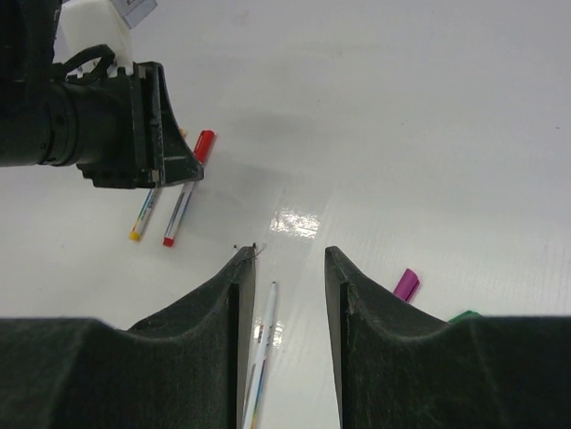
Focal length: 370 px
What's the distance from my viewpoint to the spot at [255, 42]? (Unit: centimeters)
47.7

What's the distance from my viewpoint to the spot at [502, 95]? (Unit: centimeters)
34.4

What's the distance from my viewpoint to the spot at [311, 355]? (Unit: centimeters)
29.6

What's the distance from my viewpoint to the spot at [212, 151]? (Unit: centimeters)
41.8

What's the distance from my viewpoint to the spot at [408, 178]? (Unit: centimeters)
33.7

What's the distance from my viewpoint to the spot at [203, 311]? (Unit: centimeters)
8.4

